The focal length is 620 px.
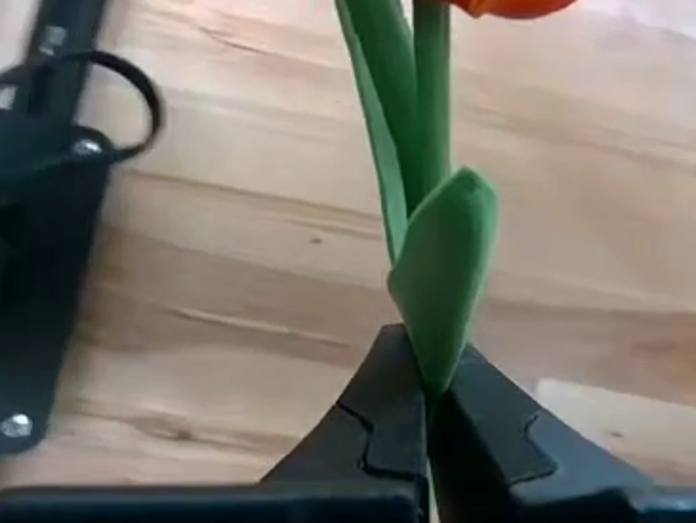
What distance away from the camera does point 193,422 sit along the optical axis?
0.859ft

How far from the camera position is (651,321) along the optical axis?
0.945ft

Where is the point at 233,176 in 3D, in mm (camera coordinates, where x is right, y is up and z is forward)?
(-50, 37, 272)

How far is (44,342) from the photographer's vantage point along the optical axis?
0.24 metres

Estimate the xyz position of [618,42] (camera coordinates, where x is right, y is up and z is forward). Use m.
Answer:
(0.134, 0.108, 0.298)

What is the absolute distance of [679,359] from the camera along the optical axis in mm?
288

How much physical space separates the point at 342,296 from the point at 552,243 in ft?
0.33

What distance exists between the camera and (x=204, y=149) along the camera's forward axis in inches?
10.70

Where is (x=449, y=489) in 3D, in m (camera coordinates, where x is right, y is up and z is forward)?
(0.014, -0.031, 0.083)

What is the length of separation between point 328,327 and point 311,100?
10.2cm

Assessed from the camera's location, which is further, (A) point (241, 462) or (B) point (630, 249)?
(B) point (630, 249)

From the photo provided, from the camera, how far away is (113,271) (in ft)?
0.86

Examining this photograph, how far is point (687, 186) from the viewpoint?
29.6cm

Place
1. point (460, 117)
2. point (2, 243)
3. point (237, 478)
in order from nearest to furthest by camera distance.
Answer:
point (2, 243)
point (237, 478)
point (460, 117)

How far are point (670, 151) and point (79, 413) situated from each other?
295 mm

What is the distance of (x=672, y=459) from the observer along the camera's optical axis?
0.28 m

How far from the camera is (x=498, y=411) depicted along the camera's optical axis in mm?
74

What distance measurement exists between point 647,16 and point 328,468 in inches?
12.53

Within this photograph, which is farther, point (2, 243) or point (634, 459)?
point (634, 459)

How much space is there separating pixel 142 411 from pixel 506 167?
0.19 metres

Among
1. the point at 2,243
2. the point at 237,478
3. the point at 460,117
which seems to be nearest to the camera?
the point at 2,243

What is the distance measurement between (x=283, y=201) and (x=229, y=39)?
0.254 ft

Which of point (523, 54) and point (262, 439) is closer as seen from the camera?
point (262, 439)
